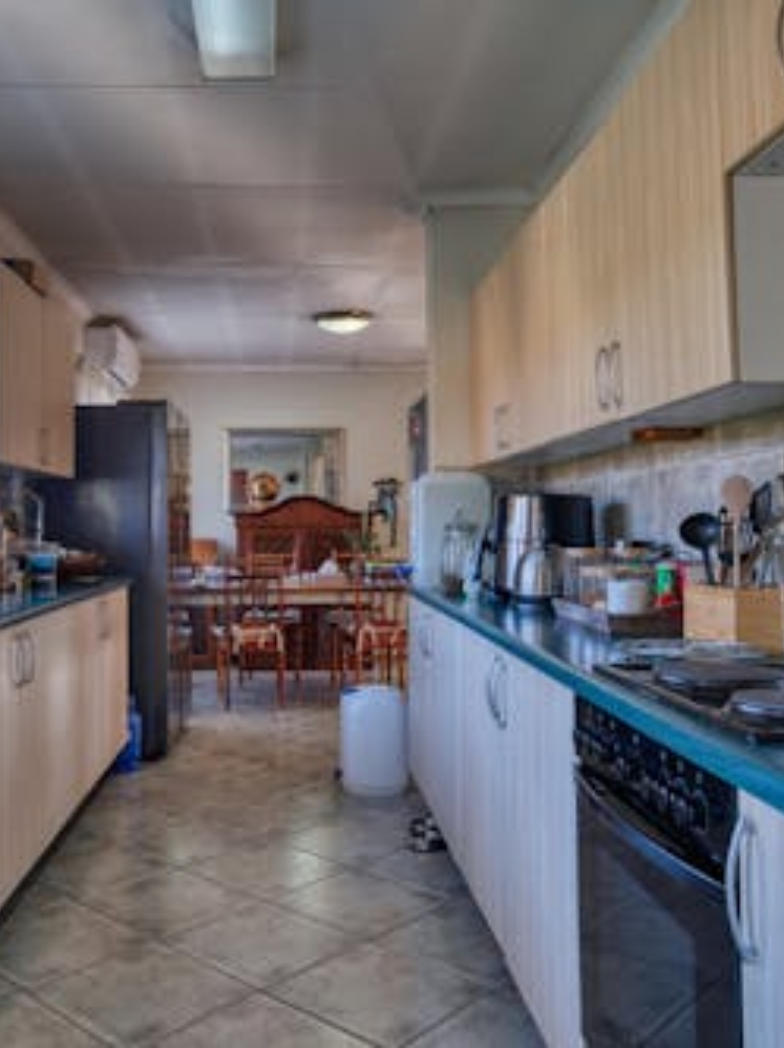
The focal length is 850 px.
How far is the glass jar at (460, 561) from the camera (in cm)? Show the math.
Endpoints: (463, 518), (457, 596)
Physical span: about 30.6 cm
Span in the image = sqrt((463 - 457)^2 + (596 - 518)^2) = 78 px
Distance = focal length * physical span / span in the image = 850 * 30.6 / 78 = 333.5 cm
